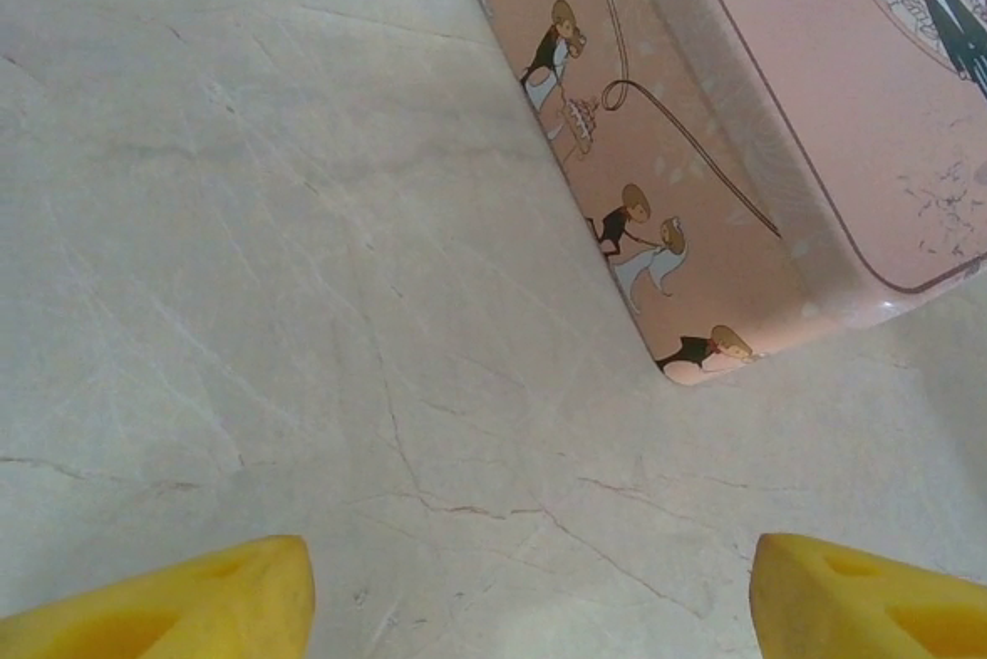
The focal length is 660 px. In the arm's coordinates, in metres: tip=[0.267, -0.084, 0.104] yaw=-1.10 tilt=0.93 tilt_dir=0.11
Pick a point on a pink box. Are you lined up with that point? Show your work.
Pink box: pixel (806, 119)
Going straight down, the gripper lands at: (383, 583)
Gap right in the picture ≈ 0.072 m
Gap up in the picture ≈ 0.101 m
Picture right, in the arm's axes = (cos(yaw), sin(yaw)) = (cos(-1.10), sin(-1.10)) = (0.454, -0.891)
Picture up, in the arm's axes = (-sin(yaw), cos(yaw)) = (0.891, 0.454)
Move = gap right · picture right + gap up · picture up = 0.072 · (0.454, -0.891) + 0.101 · (0.891, 0.454) = (0.123, -0.018) m
Target = tip + move = (0.267, -0.084) + (0.123, -0.018) = (0.390, -0.102) m
Distance to move = √(0.123² + (-0.018)²) = 0.124 m
Lined up (within 0.02 m)? 0.124 ≥ 0.02, so no
